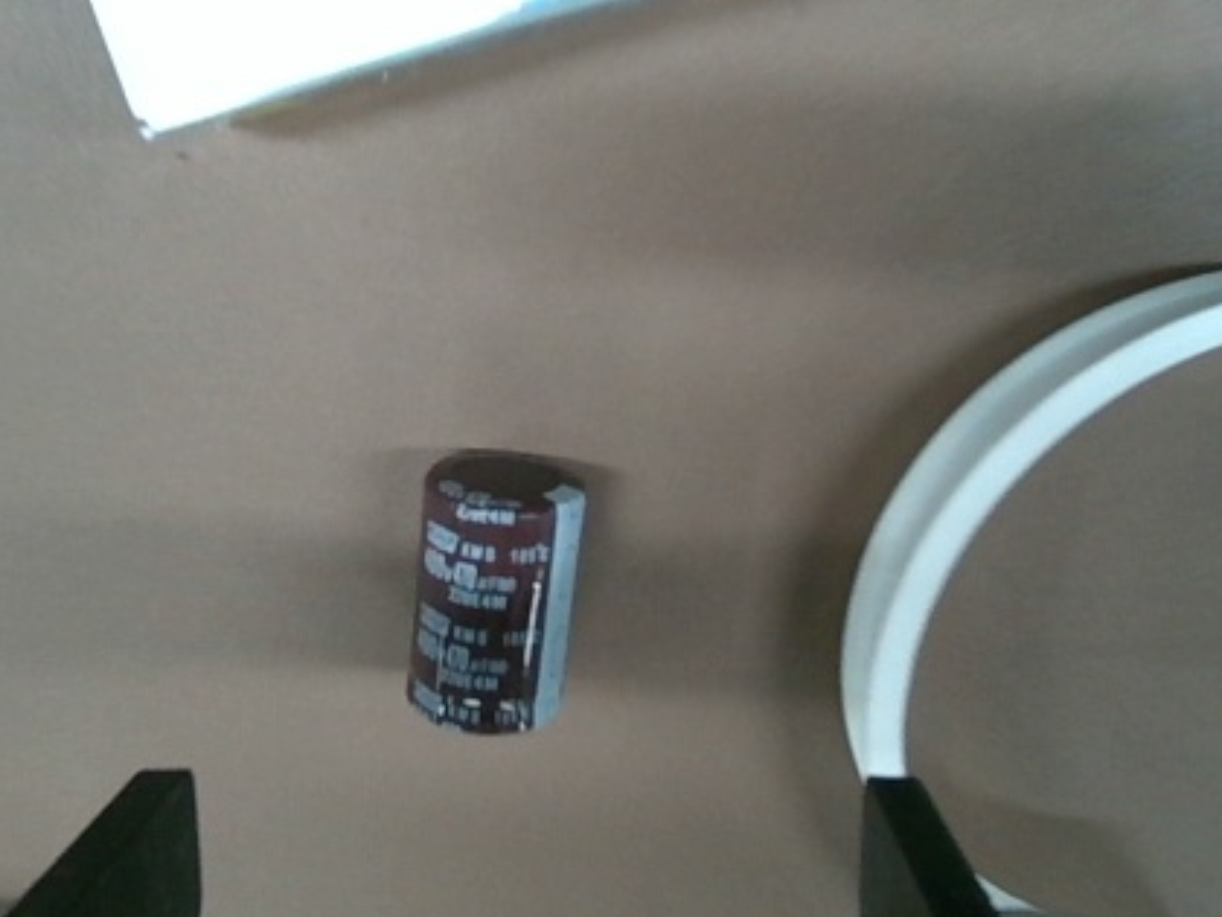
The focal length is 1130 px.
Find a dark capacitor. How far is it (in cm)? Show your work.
Pixel: (493, 595)
Endpoints: (478, 735), (510, 452)
Size in pixels = √((510 − 478)² + (735 − 452)²) = 285 px
Actual size ≈ 5.3 cm
Distance = focal length × actual size / size in pixels = 1130 × 5.3 / 285 = 21.0 cm
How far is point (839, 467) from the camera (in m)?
0.223
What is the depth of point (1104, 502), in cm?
22.4
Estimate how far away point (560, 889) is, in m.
0.251
